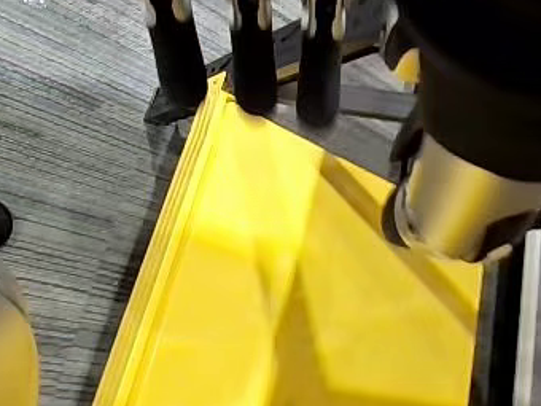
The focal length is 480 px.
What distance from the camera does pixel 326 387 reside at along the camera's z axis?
0.44 metres

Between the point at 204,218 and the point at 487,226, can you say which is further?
the point at 204,218

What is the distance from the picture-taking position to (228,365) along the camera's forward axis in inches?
15.82

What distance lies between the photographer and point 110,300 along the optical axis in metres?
0.59

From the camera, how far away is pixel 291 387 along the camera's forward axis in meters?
0.43

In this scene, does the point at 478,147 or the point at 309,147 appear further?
the point at 309,147

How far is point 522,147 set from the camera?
0.07 meters

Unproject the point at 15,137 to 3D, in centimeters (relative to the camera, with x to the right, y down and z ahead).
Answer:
(-27.1, -7.2, 53.5)

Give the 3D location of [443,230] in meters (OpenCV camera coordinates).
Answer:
(0.038, 0.006, 0.102)

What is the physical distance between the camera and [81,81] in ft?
1.88

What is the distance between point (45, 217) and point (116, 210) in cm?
7.5

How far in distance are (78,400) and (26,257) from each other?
16.8cm

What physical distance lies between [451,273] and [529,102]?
49.8 centimetres

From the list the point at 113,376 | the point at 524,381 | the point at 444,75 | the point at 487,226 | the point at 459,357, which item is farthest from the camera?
the point at 524,381

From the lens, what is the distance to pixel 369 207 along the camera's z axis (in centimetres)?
46.7

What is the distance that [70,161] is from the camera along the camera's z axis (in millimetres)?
565

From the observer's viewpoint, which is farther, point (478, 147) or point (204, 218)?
point (204, 218)

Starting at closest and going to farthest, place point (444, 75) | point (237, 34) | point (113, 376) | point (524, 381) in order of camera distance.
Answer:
1. point (444, 75)
2. point (237, 34)
3. point (113, 376)
4. point (524, 381)

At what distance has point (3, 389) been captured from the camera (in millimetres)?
195

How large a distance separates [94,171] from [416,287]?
386 mm

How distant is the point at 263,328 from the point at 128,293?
9.67 inches

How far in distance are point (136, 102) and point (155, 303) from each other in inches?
12.11

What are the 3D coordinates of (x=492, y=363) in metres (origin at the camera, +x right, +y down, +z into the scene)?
(0.395, 0.282, 0.860)
